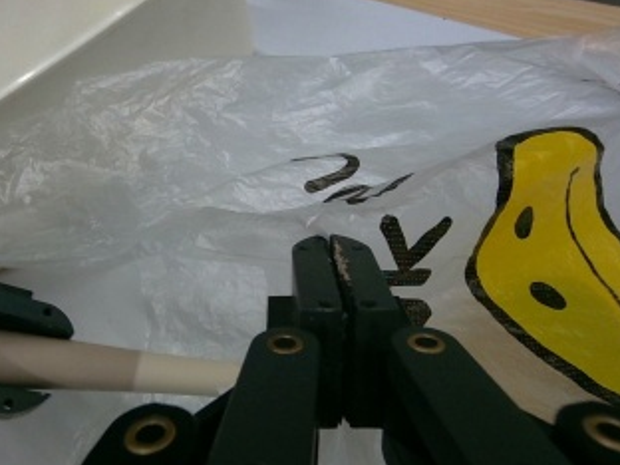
Work out how far the spot at (70, 157) is from the camera's viewpoint. Measure in cm. -> 22
Check whether the distance from the camera to the spot at (422, 332) is below 17 cm. -> Yes.
Can you tell how far the spot at (235, 167) is from the camera in cm? -> 26
Find the depth of the spot at (157, 285). Measure in cm. -> 23
Guess how far the spot at (378, 314) is from the lens. Measure in cm. -> 7
